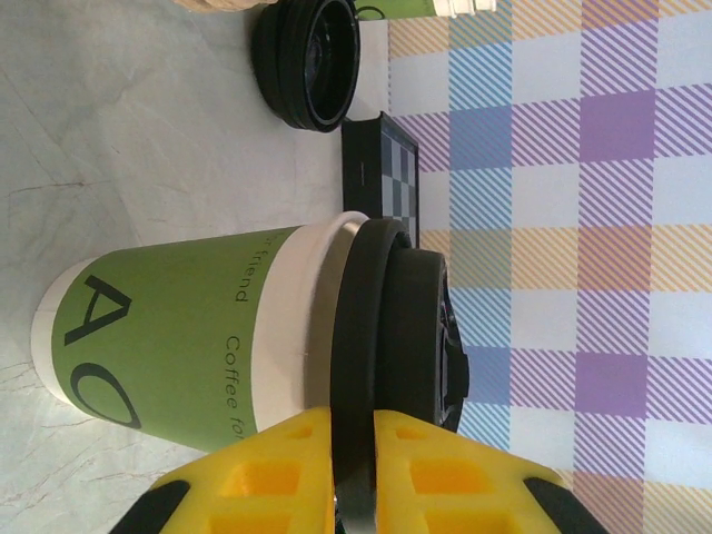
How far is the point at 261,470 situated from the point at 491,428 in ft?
2.194

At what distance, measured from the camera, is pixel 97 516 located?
6.79 inches

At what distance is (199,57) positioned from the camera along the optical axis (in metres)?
0.230

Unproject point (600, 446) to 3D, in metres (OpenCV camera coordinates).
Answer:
(0.356, 0.254, 0.615)

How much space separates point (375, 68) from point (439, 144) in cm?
16.6

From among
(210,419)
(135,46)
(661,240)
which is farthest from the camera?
(661,240)

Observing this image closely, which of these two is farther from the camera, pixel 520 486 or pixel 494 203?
pixel 494 203

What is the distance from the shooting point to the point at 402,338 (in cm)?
9.8

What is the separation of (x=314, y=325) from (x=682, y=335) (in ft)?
2.125

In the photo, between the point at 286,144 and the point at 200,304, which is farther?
the point at 286,144

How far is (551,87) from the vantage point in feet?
1.967

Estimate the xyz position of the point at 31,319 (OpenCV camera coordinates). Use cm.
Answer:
(-11.0, 1.8, 14.9)

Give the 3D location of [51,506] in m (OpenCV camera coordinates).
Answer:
(-0.107, 0.086, 0.155)

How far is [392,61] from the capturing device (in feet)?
2.193

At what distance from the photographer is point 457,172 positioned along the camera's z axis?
64.9 cm

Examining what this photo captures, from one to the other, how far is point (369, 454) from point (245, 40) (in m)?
0.264

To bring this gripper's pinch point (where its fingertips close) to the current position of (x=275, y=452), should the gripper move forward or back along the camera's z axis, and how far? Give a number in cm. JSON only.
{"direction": "back", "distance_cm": 2.1}

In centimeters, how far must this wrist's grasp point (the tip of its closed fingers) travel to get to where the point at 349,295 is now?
3.0

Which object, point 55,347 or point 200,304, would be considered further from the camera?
point 55,347

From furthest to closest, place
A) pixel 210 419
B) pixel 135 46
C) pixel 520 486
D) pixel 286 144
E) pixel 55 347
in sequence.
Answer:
1. pixel 286 144
2. pixel 135 46
3. pixel 55 347
4. pixel 210 419
5. pixel 520 486

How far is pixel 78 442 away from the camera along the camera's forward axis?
165 mm

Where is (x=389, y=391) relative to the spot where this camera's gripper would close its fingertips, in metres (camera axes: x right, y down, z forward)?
(0.008, -0.008, 0.003)

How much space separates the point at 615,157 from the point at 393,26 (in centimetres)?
37.4

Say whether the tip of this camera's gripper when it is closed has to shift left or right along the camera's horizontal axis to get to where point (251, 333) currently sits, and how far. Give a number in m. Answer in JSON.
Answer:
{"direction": "left", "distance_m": 0.025}

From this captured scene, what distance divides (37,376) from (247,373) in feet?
0.308

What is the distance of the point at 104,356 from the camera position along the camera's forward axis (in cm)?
13.3

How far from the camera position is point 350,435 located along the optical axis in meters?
0.088
